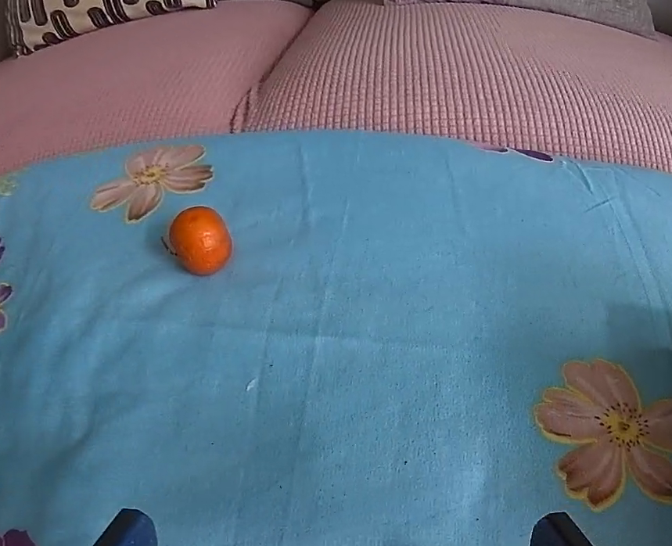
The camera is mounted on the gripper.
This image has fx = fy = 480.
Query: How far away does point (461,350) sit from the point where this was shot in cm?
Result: 20.7
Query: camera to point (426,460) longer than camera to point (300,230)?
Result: no
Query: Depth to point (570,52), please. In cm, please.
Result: 45.5
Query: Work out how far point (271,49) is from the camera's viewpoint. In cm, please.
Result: 60.9
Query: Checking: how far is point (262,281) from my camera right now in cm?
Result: 24.2
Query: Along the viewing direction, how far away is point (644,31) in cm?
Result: 55.1
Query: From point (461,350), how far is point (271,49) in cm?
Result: 54.9
